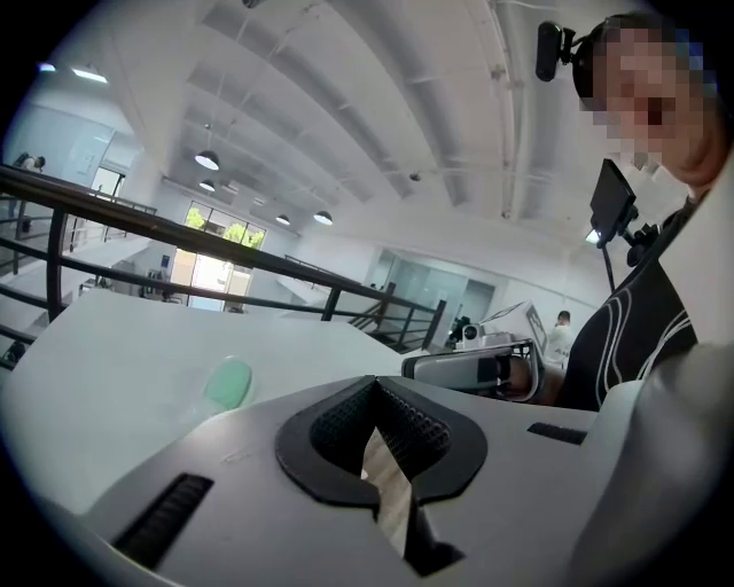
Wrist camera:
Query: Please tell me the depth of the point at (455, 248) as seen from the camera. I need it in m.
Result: 4.15 metres
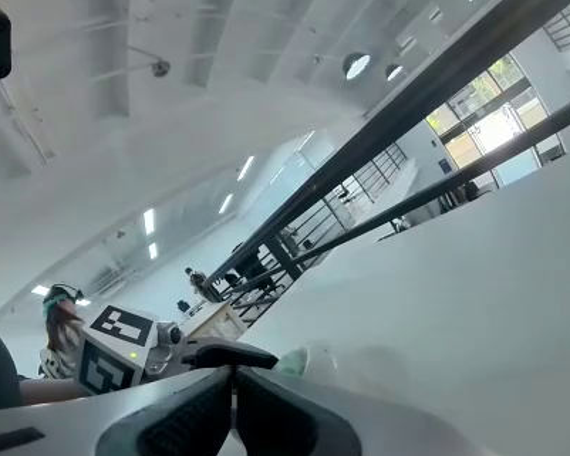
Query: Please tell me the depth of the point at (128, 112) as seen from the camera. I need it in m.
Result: 2.68 metres
